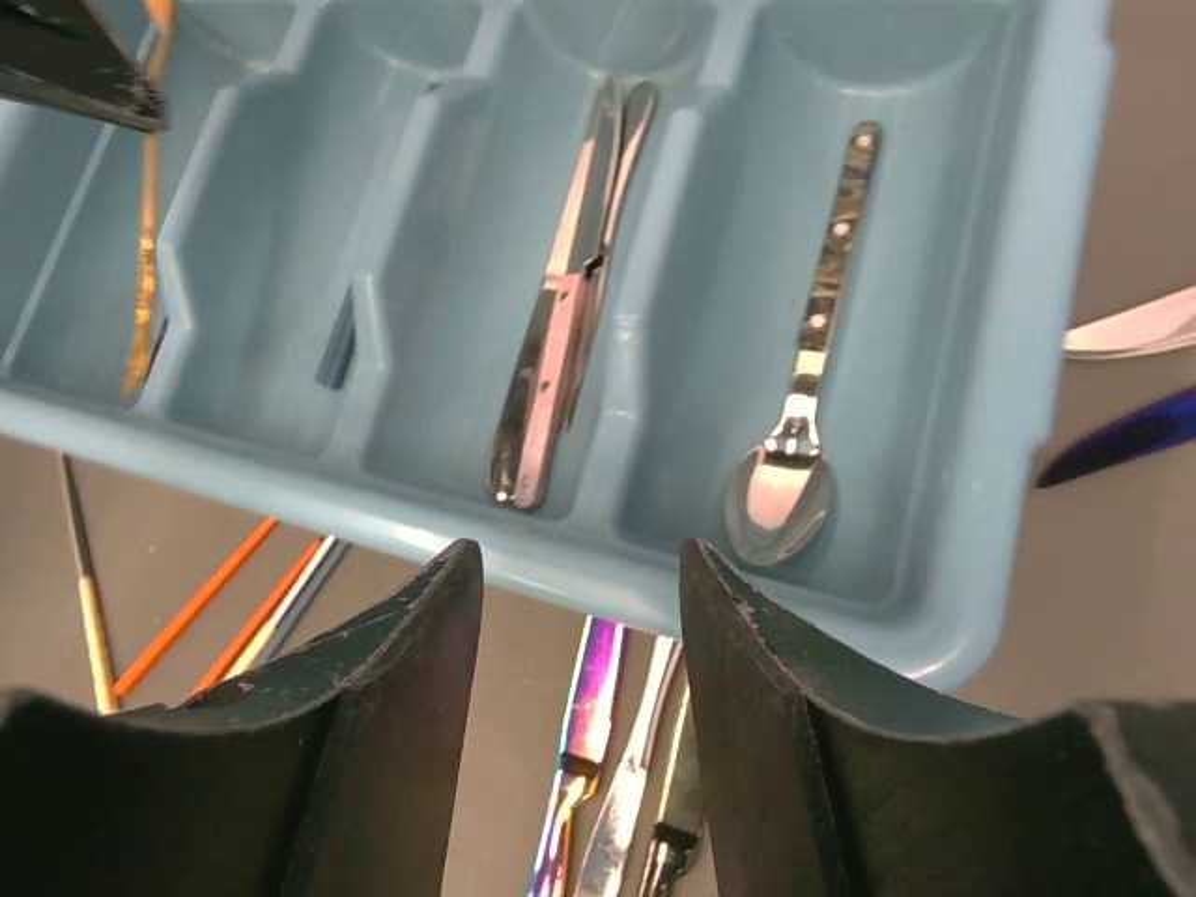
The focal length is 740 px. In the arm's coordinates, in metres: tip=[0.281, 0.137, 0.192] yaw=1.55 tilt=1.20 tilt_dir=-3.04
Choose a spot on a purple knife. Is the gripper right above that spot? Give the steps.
Purple knife: at (600, 654)
Where the gripper would land: (662, 601)
Offset right in the picture ~ -0.047 m
Offset up in the picture ~ -0.012 m
Picture right, in the arm's axes = (cos(yaw), sin(yaw)) = (cos(1.55), sin(1.55)) = (0.021, 1.000)
Picture up, in the arm's axes = (-sin(yaw), cos(yaw)) = (-1.000, 0.021)
Move = offset right * picture right + offset up * picture up = -0.047 * (0.021, 1.000) + (-0.012) * (-1.000, 0.021) = (0.011, -0.047) m
New position = tip + move = (0.281, 0.137) + (0.011, -0.047) = (0.292, 0.090) m
Distance to move = sqrt(0.011**2 + (-0.047)**2) = 0.048 m
Lined up (within 0.02 m)? 0.048 >= 0.02, so no
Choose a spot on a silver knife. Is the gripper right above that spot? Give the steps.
Silver knife: at (1161, 326)
Where the gripper would land: (662, 601)
Offset right in the picture ~ 0.188 m
Offset up in the picture ~ 0.113 m
Picture right, in the arm's axes = (cos(yaw), sin(yaw)) = (cos(1.55), sin(1.55)) = (0.021, 1.000)
Picture up, in the arm's axes = (-sin(yaw), cos(yaw)) = (-1.000, 0.021)
Move = offset right * picture right + offset up * picture up = 0.188 * (0.021, 1.000) + 0.113 * (-1.000, 0.021) = (-0.109, 0.190) m
New position = tip + move = (0.281, 0.137) + (-0.109, 0.190) = (0.172, 0.327) m
Distance to move = sqrt((-0.109)**2 + 0.190**2) = 0.219 m
Lined up (within 0.02 m)? 0.219 >= 0.02, so no
